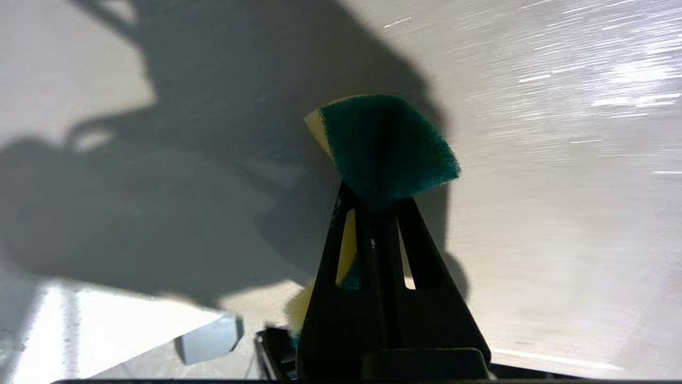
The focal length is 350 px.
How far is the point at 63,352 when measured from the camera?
27.9cm
